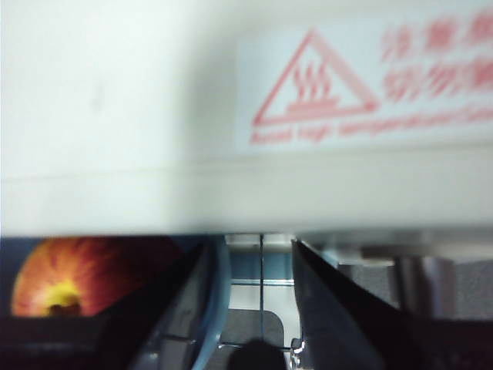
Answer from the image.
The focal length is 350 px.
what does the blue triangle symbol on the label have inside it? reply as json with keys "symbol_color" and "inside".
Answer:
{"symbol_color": "red, not blue", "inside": "wavy heat lines rising from a flat surface"}
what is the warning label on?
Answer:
on the pale panel
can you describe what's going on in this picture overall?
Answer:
a pale panel fills the top of the view, with a red-printed warning label at its right. below it are the dark gripper fingers, blurry and close to the camera. a round red and yellow thing that looks like a fruit sits at the lower left.
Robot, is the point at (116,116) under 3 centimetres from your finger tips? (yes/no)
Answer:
no
